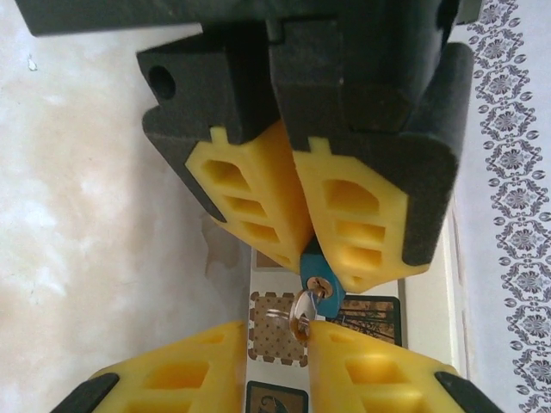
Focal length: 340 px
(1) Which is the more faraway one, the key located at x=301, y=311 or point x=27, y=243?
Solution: Point x=27, y=243.
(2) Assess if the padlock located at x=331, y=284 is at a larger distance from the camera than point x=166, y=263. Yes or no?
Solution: No.
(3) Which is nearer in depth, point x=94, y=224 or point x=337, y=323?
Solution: Point x=337, y=323.
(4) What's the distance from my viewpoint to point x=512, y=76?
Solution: About 508 millimeters.
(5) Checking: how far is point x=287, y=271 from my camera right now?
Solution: About 141 millimeters.
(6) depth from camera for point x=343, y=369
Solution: About 66 millimeters.
